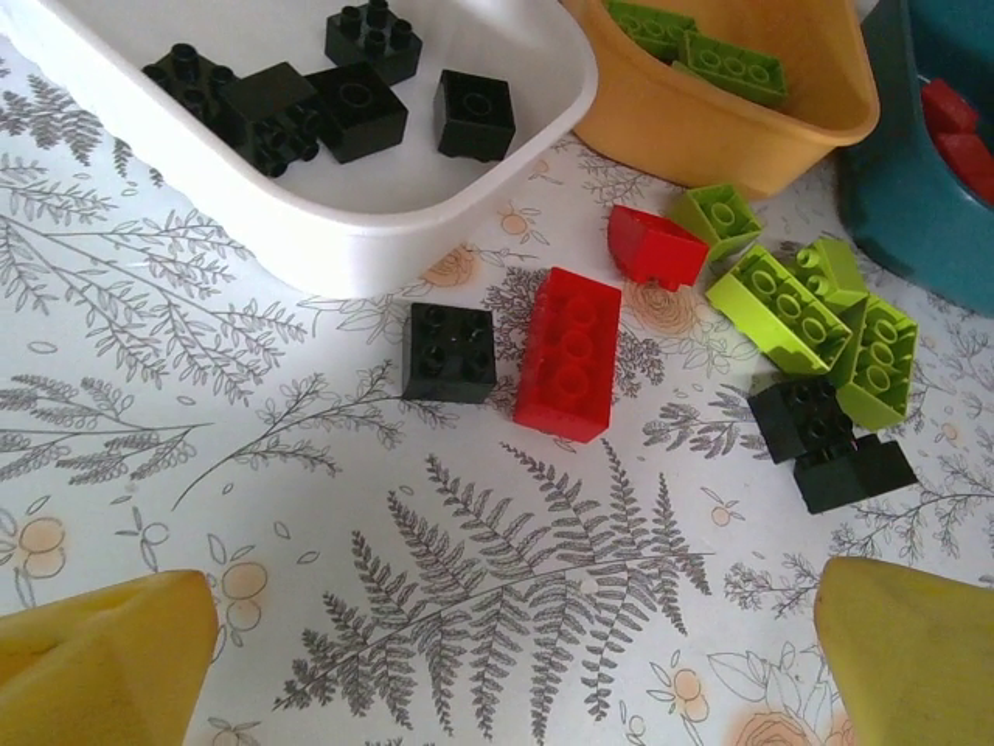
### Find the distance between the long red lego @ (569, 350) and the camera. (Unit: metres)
Approximately 0.234 metres.

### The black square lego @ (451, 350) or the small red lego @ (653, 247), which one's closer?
The black square lego.

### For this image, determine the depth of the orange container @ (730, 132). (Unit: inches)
Approximately 11.0 inches.

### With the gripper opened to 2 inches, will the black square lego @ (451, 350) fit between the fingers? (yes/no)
Yes.

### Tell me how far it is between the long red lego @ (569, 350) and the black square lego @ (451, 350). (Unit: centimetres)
Approximately 4.6 centimetres.

